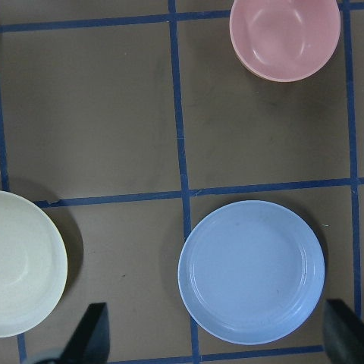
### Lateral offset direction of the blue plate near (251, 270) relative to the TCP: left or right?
Right

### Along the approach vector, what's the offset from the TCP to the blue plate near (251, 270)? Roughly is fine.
0.33m

